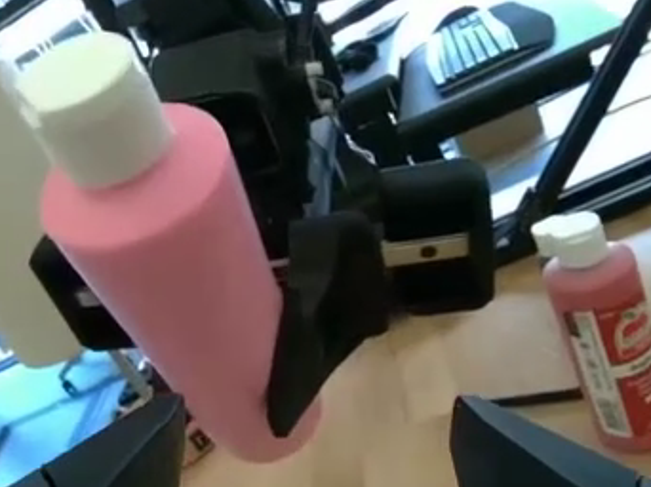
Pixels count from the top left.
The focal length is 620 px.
In the image from the wrist camera, what shift lines the gripper up on the pink bottle @ <149, 223>? Use millimeters. Just the number. Count right and down as positive.
Answer: (-34, -28)
Estimate how much forward motion is left before the fingertips draw level with the pink bottle @ <149, 223>. Use millimeters. Just the number.
Answer: 35
